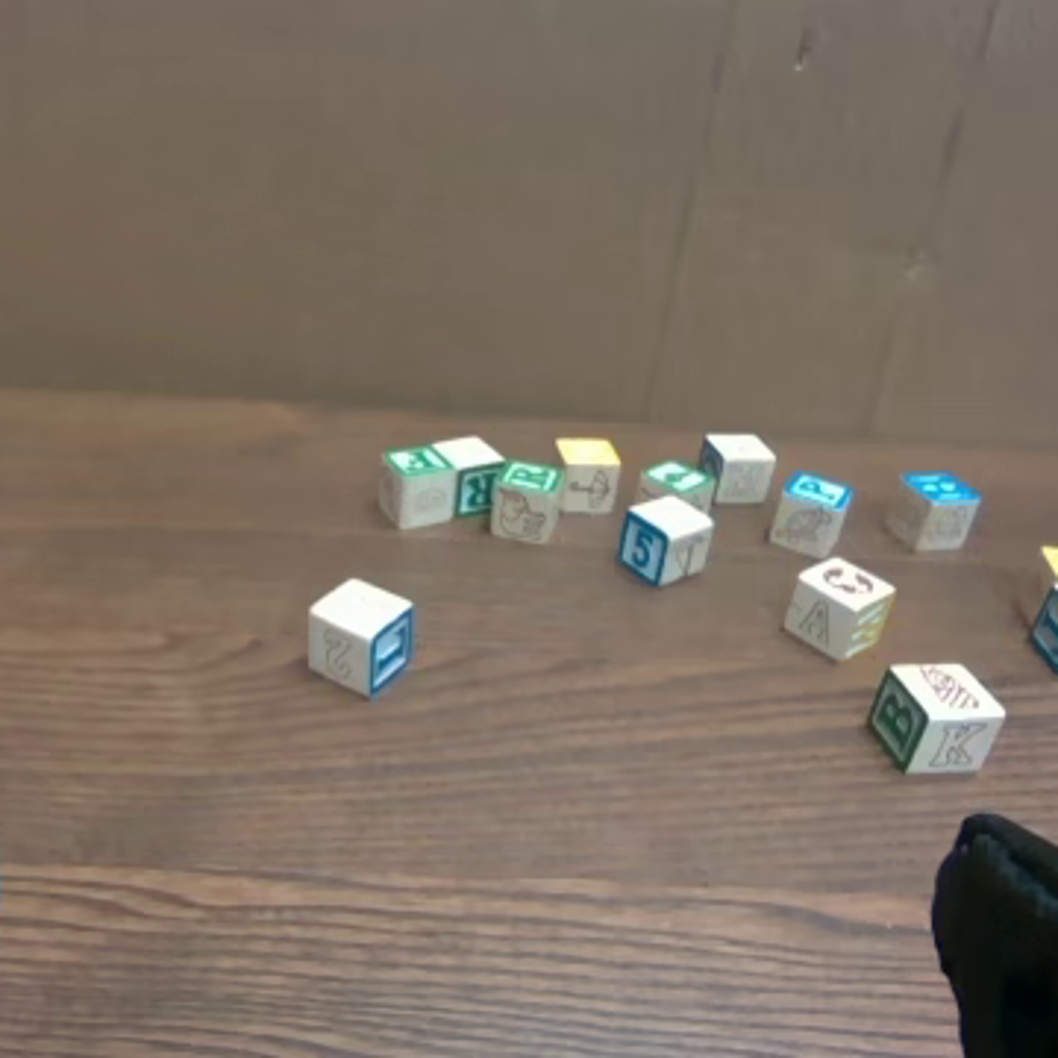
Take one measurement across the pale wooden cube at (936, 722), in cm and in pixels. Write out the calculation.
Real span: about 3.9 cm
Opposite edges: (936, 665), (936, 771)
Span in pixels = 771 - 665 = 106 px
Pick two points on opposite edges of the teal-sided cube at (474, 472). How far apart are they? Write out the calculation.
Real span: about 4.0 cm
Opposite edges: (465, 438), (485, 511)
Span in pixels = sqrt((485 - 465)^2 + (511 - 438)^2) = 76 px
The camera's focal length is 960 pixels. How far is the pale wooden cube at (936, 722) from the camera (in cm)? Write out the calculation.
Distance = focal length * real span / span in pixels = 960 * 3.9 / 106 = 35.3 cm
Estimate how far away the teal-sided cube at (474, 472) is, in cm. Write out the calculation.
Distance = focal length * real span / span in pixels = 960 * 4.0 / 76 = 50.5 cm
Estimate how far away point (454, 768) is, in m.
0.343
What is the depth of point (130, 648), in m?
0.389
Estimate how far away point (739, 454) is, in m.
0.521
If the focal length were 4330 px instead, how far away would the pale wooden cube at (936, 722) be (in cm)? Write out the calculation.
Distance = focal length * real span / span in pixels = 4330 * 3.9 / 106 = 159.3 cm
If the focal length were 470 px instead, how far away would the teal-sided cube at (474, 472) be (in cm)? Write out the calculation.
Distance = focal length * real span / span in pixels = 470 * 4.0 / 76 = 24.7 cm
